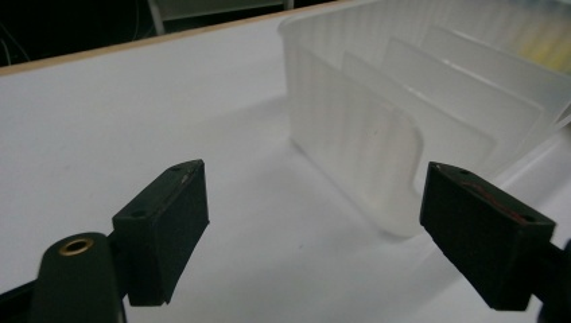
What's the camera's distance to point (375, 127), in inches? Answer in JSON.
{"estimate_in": 5.6}
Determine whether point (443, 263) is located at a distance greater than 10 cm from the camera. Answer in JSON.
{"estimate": true}
